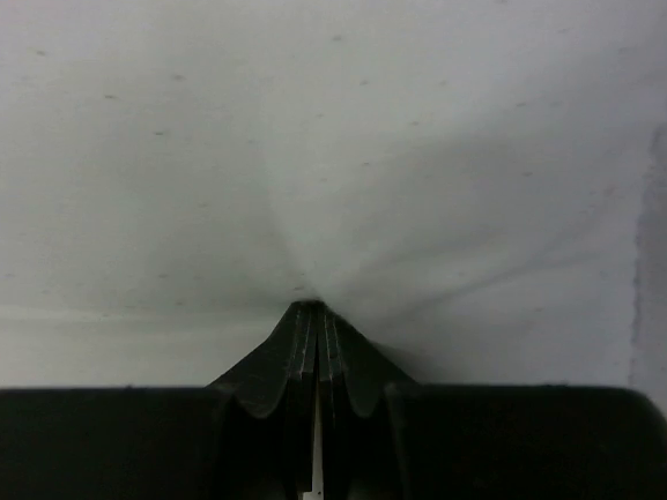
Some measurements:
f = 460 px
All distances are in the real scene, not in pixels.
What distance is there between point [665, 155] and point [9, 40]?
18.2 cm

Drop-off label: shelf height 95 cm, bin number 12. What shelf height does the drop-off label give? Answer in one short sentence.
The label gives a shelf height of 95 cm.

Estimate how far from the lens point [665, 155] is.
13.1 cm

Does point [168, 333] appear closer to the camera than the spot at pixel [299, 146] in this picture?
No

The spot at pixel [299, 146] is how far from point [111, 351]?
9.7 cm

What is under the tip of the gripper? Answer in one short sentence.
A pale, speckled cloth is under the tip of the gripper.

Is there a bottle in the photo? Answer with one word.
No

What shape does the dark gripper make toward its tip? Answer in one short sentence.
It narrows to a point, like a triangle.

